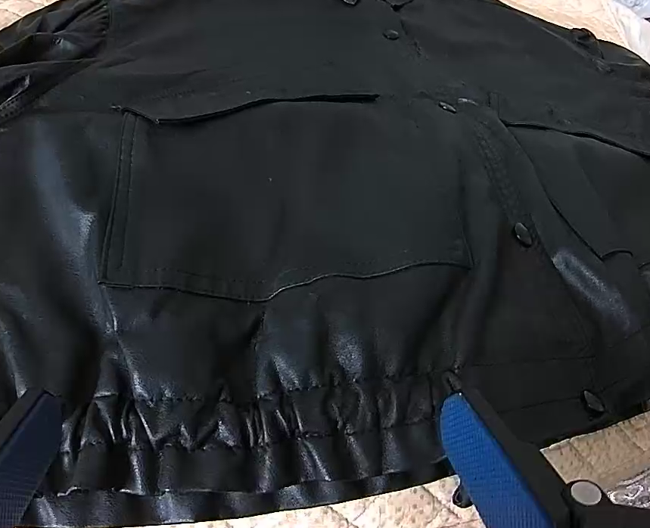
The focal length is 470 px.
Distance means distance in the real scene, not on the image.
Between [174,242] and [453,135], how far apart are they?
0.175 metres

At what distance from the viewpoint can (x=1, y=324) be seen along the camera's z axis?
0.145 m

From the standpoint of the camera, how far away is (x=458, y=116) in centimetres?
28.9

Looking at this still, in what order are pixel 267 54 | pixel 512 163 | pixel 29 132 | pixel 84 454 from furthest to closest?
pixel 267 54 > pixel 512 163 > pixel 29 132 > pixel 84 454

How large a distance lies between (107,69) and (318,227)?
7.07 inches

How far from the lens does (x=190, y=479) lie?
0.455 ft

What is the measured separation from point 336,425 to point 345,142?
14.7 cm

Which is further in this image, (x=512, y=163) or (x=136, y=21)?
(x=136, y=21)

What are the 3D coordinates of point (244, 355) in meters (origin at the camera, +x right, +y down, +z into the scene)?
(-0.028, 0.033, 0.163)

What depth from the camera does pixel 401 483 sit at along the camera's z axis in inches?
6.35

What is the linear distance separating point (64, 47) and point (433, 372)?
0.316m

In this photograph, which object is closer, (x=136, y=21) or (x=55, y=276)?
(x=55, y=276)

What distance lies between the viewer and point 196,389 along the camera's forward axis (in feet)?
0.499

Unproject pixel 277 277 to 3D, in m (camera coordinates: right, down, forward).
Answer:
(-0.019, 0.006, 0.183)

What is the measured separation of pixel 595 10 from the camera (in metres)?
0.525

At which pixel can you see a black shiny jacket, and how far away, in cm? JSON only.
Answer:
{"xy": [293, 193], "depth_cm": 21.5}

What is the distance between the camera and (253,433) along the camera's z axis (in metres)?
0.151

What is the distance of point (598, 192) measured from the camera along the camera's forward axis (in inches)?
10.46
